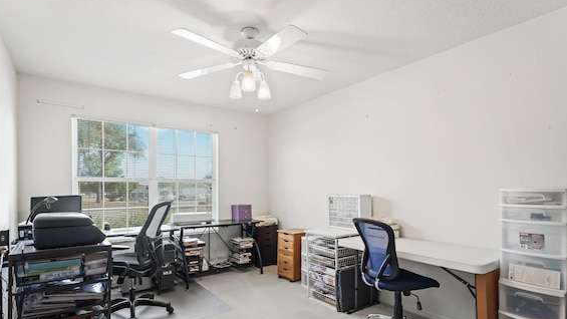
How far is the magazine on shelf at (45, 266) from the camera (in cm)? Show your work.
Edges: (16, 270), (81, 265)
True span ≈ 37.5 cm
Span in pixels = √((81 − 16)² + (270 − 265)²) = 65 px
Focal length ≈ 300 px
Depth = focal length × true span ÷ span in pixels = 300 × 37.5 ÷ 65 = 173.1 cm
